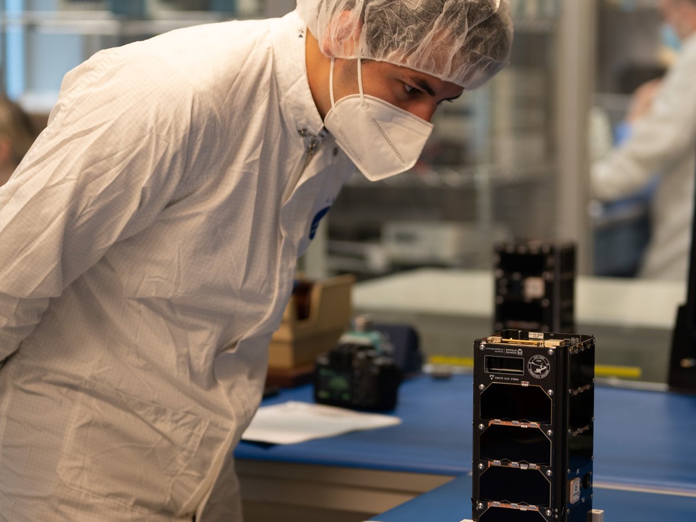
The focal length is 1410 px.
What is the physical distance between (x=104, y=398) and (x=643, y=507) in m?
0.75

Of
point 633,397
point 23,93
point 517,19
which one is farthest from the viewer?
point 517,19

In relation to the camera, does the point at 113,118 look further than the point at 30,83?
No

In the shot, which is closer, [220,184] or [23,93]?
[220,184]

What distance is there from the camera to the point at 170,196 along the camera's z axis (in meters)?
1.87

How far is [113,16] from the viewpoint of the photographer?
4.92m

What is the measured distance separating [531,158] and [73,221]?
15.4 ft

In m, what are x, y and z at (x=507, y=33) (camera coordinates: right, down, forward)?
(0.22, -0.32, 1.95)

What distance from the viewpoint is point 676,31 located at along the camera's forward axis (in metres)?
5.10

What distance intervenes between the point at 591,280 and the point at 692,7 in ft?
4.84

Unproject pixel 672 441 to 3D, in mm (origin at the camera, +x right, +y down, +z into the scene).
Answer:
(532, 295, 2294)

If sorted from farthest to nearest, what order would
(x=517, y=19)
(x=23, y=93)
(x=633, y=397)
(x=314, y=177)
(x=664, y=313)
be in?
(x=517, y=19) → (x=23, y=93) → (x=664, y=313) → (x=633, y=397) → (x=314, y=177)

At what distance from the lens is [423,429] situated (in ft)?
7.96

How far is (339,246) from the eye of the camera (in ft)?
16.9

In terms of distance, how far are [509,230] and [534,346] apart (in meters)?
4.76

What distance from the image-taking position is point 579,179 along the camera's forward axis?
20.5ft

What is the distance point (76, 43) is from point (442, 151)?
177 cm

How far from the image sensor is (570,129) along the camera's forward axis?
6.22 meters

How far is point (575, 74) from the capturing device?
6.17 m

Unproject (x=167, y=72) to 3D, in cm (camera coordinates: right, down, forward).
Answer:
(-24, -25, 184)

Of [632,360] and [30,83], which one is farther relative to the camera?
[30,83]

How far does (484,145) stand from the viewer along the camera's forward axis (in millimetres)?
6066

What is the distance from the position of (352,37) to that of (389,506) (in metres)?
0.76
